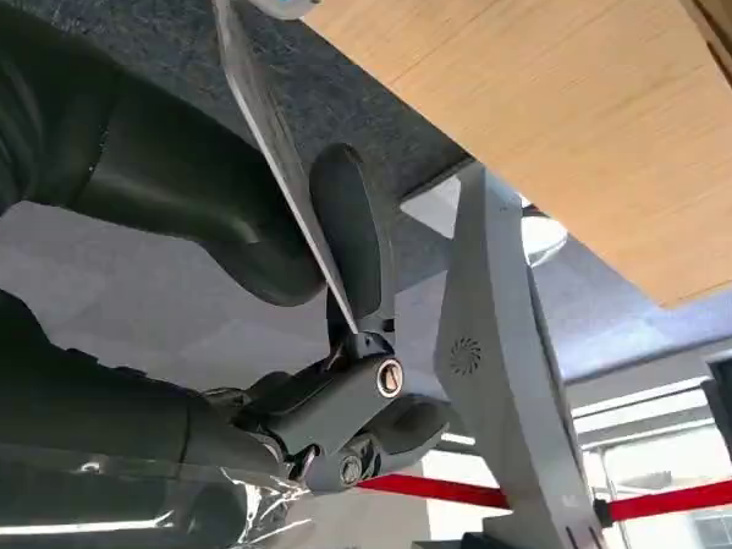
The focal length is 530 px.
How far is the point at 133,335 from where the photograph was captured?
2164 mm

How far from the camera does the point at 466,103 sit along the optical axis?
0.865 ft

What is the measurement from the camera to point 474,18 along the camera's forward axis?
8.84 inches

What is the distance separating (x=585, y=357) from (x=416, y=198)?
6.469 feet

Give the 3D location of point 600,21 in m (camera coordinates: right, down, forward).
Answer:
(0.101, -0.109, 0.231)

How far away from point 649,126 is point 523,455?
3.024 feet

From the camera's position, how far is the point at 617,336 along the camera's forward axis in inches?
107.82

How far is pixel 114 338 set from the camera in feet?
7.084

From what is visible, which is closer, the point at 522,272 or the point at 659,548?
the point at 522,272

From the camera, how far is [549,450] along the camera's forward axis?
1.146 meters

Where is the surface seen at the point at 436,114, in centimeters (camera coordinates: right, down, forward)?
(3.5, -8.1, 26.8)

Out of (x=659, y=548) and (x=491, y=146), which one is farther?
(x=659, y=548)

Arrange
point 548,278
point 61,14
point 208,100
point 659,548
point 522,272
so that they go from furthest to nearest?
point 659,548 → point 548,278 → point 522,272 → point 208,100 → point 61,14

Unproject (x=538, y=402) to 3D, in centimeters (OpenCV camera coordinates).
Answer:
(39.7, 29.7, 122.2)

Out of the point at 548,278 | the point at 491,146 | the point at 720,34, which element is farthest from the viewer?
the point at 548,278

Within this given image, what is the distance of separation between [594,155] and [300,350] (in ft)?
7.430

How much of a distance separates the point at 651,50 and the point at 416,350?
239.3 centimetres

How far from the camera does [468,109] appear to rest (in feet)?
0.880

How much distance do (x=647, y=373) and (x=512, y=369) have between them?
2415 mm

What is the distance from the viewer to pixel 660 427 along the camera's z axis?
3.222 meters

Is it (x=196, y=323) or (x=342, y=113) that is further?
(x=196, y=323)

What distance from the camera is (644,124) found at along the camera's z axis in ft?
0.946

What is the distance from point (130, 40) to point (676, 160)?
3.258 feet
